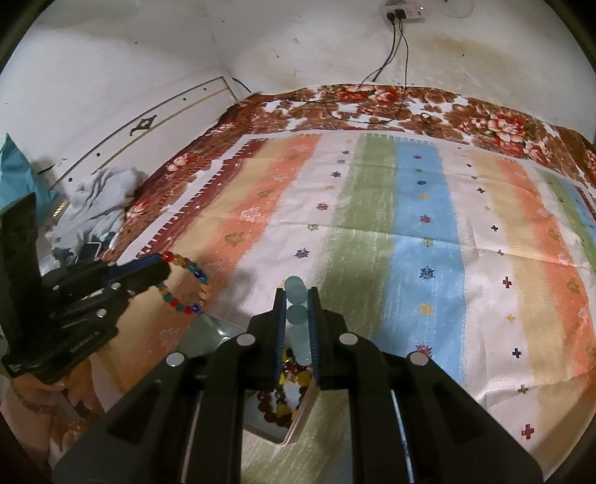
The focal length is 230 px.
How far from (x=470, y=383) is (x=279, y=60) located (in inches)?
52.72

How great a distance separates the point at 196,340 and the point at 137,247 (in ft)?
1.122

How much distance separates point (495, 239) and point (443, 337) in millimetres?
218

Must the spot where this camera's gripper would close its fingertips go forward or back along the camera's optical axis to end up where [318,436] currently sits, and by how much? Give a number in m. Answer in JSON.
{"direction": "forward", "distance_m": 0.041}

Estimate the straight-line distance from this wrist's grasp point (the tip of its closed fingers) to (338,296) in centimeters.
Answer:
17.8

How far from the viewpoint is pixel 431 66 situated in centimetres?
63.4

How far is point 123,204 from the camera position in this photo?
1.779ft

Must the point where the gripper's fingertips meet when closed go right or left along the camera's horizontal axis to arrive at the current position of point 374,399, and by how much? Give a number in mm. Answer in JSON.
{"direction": "right", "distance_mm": 20}

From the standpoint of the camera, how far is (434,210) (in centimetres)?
36.4

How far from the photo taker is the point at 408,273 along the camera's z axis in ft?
0.967

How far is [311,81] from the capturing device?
93.9 cm

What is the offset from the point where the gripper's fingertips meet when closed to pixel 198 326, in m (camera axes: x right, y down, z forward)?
(-0.113, 0.060, 0.099)

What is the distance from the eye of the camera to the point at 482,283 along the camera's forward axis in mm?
248

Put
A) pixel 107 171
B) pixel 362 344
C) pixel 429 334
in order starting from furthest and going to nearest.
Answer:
pixel 107 171
pixel 429 334
pixel 362 344

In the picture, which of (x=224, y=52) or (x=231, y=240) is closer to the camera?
(x=231, y=240)

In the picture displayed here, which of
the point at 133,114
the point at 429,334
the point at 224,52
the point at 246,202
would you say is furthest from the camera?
the point at 224,52

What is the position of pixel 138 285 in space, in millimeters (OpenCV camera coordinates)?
(-117, 32, 136)

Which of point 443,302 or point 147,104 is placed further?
point 147,104

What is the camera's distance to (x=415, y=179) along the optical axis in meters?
0.437

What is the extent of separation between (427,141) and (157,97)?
3.576 ft

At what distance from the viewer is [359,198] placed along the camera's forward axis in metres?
0.424

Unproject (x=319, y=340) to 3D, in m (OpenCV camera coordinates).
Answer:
(0.008, 0.037, 0.080)

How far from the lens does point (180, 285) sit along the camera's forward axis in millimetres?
344

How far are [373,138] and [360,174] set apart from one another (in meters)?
0.200

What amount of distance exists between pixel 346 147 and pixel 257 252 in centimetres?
39.6

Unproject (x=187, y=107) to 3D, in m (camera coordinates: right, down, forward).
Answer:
(-0.530, -0.641, 0.867)

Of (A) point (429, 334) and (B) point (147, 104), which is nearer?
(A) point (429, 334)
